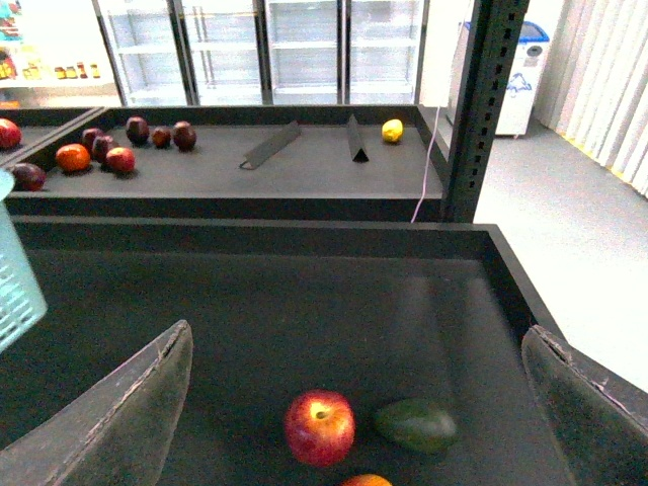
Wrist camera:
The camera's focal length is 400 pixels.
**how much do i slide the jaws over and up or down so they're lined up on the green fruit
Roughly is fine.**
9 centimeters right, 33 centimeters down

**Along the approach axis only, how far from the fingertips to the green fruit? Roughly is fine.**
22 centimeters

